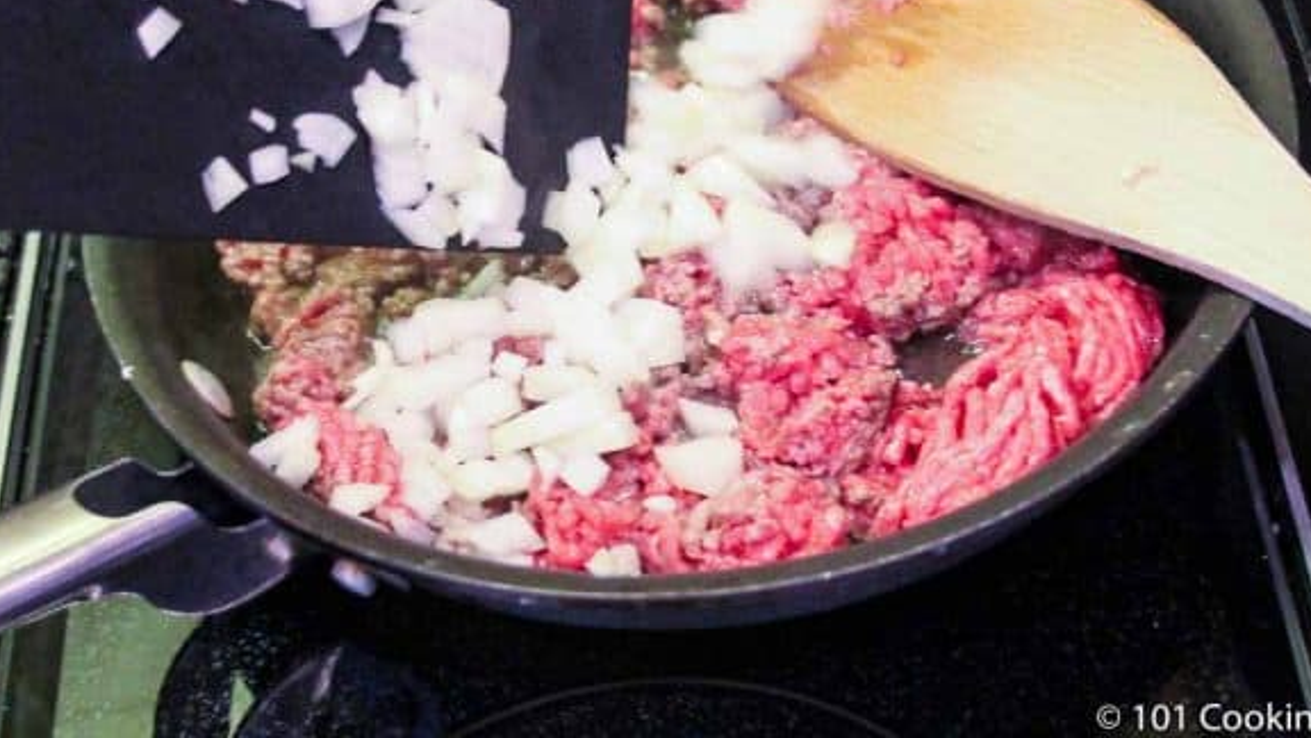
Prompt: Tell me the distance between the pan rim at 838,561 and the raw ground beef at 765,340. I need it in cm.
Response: 9.5 cm

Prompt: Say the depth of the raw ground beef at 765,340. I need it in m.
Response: 0.665 m

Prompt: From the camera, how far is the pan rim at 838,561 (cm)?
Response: 58.1 cm

